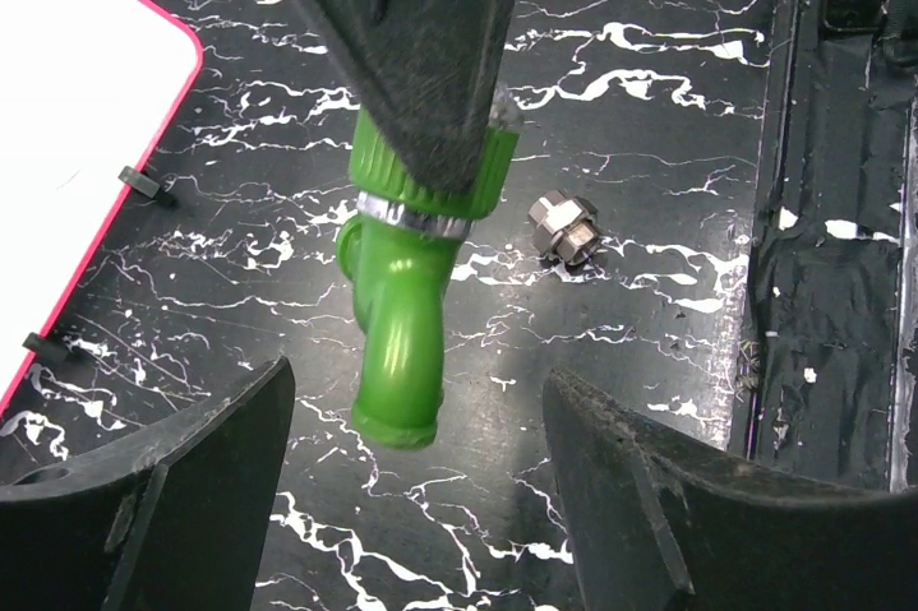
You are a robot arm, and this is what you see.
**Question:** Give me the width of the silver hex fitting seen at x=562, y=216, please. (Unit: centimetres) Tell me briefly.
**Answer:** I'd estimate 3.5 cm.

